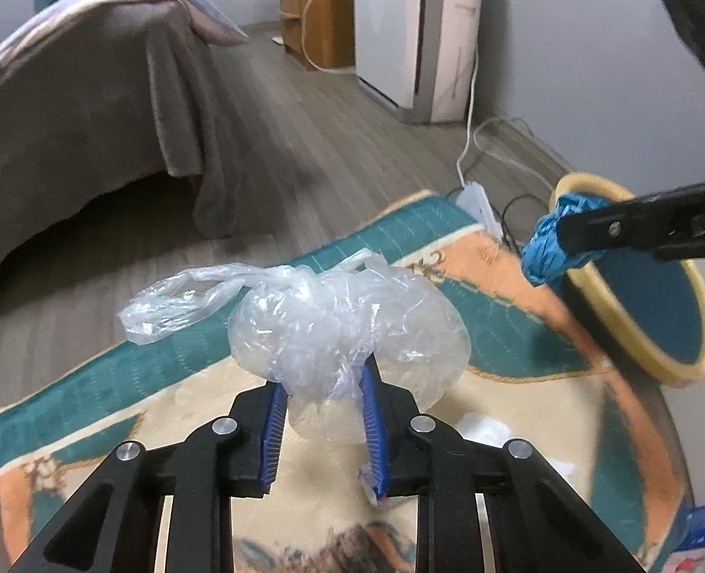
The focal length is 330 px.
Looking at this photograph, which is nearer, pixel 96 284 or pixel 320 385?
pixel 320 385

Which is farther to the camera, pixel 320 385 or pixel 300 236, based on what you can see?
pixel 300 236

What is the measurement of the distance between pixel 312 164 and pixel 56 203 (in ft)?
1.88

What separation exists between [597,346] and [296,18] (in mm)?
1516

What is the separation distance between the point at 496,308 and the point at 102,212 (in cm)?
86.6

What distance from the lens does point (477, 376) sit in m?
0.19

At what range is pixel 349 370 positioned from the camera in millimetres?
118

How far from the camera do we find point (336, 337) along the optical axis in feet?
0.39

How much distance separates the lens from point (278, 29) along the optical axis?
1993 mm

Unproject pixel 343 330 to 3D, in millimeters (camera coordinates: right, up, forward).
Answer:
(-3, -16, 120)

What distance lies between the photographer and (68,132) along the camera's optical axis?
1.098 ft

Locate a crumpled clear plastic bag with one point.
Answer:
[352,326]

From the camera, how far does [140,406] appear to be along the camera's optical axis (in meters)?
0.17

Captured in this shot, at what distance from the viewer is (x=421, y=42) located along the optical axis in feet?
2.17

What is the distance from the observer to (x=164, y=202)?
643 millimetres

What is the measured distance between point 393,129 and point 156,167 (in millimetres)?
641

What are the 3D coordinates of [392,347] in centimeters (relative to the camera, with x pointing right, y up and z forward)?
(1.5, -2.3, 12.0)
